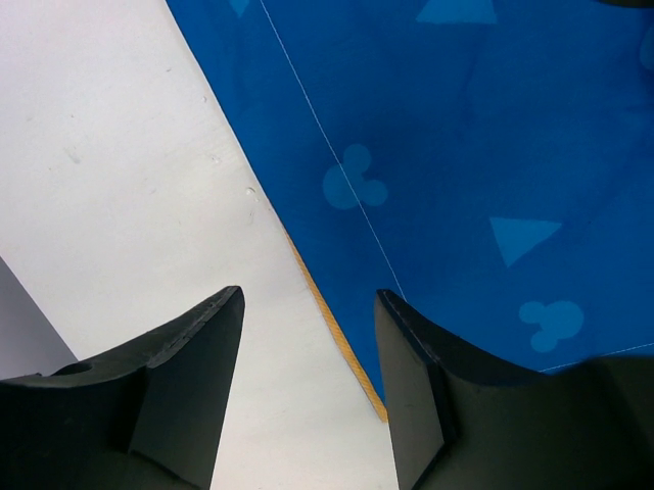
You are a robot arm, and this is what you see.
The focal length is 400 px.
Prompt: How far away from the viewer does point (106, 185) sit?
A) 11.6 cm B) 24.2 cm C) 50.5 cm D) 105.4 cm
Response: B

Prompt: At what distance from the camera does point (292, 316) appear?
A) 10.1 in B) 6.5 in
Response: A

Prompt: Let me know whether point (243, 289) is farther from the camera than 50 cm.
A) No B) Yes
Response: A

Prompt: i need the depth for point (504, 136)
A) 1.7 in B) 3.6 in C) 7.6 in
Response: C

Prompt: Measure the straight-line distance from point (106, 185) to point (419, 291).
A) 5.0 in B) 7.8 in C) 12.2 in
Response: B

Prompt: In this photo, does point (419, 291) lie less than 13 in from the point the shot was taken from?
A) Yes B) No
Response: A

